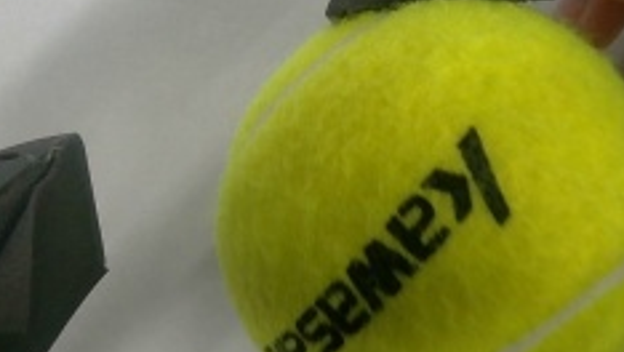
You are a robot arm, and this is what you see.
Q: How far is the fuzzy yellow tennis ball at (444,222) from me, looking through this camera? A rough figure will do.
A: 6 cm.
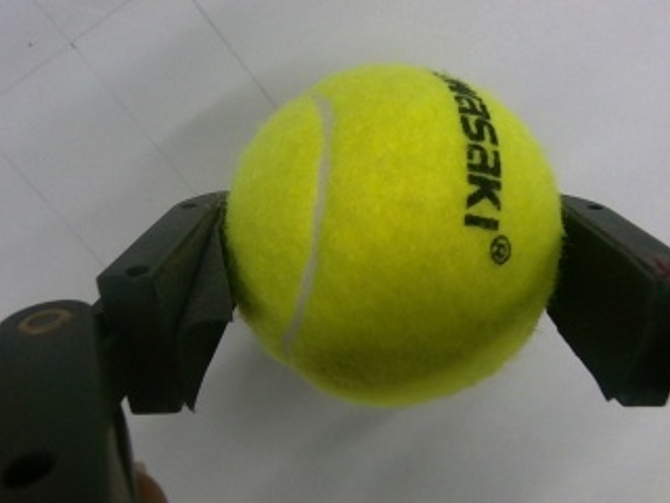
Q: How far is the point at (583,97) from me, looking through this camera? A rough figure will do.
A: 13 cm.
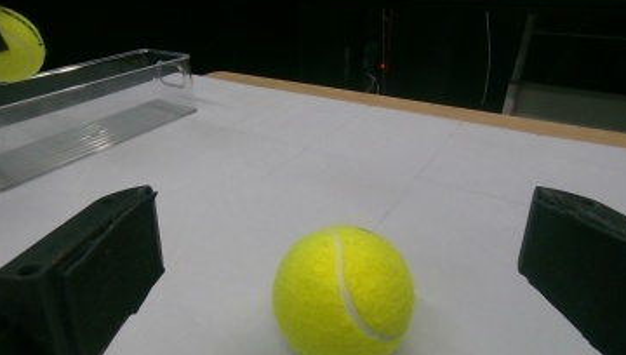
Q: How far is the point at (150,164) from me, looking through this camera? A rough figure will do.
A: 38 cm.
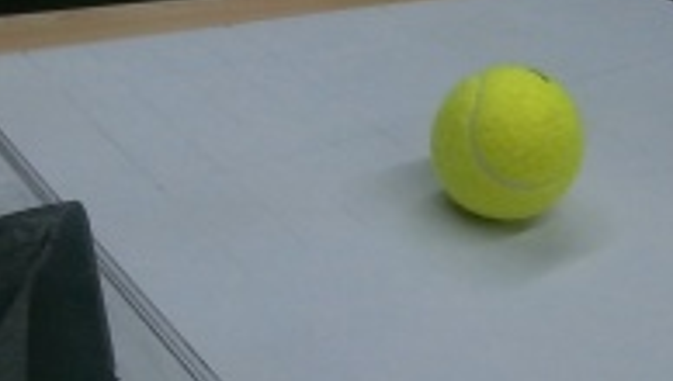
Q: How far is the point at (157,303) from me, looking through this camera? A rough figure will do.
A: 27 cm.
